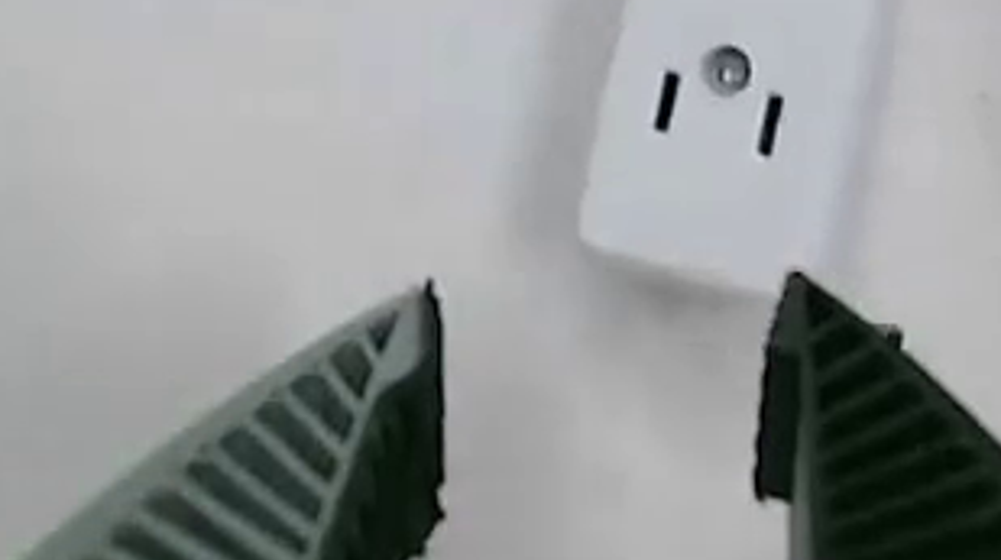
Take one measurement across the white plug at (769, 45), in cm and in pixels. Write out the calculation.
Actual size ≈ 3.3 cm
Endpoints: (627, 11), (878, 72)
Apparent size = √((878 − 627)² + (72 − 11)²) = 258 px
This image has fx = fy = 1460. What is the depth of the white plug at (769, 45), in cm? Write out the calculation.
Distance from the camera = focal length × actual size / apparent size = 1460 × 3.3 / 258 = 18.7 cm
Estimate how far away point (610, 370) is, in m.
0.201
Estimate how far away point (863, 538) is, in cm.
9.8
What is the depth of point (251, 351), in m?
0.223
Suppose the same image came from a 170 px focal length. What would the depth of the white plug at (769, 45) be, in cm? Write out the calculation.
Distance from the camera = focal length × actual size / apparent size = 170 × 3.3 / 258 = 2.2 cm
